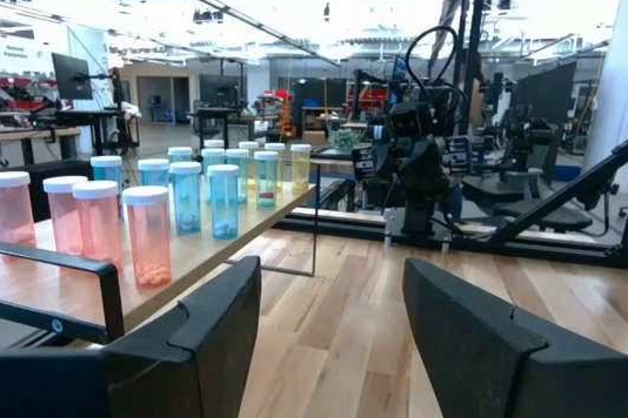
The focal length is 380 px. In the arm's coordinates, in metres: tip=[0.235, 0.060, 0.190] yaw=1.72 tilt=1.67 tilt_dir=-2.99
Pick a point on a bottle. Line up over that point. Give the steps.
Bottle: pixel (144, 199)
Spot straight below the gripper: below the image
Offset right in the image ~ -0.108 m
Offset up in the image ~ 0.127 m
Image right, in the arm's axes = (cos(yaw), sin(yaw)) = (cos(1.72), sin(1.72)) = (-0.149, 0.989)
Image up, in the arm's axes = (-sin(yaw), cos(yaw)) = (-0.989, -0.149)
Move = offset right * image right + offset up * image up = -0.108 * (-0.149, 0.989) + 0.127 * (-0.989, -0.149) = (-0.110, -0.126) m
New position = tip + move = (0.235, 0.060) + (-0.110, -0.126) = (0.125, -0.066) m
Length of the move = sqrt((-0.110)**2 + (-0.126)**2) = 0.167 m
Lined up already (within 0.02 m)? 0.167 >= 0.02, so no
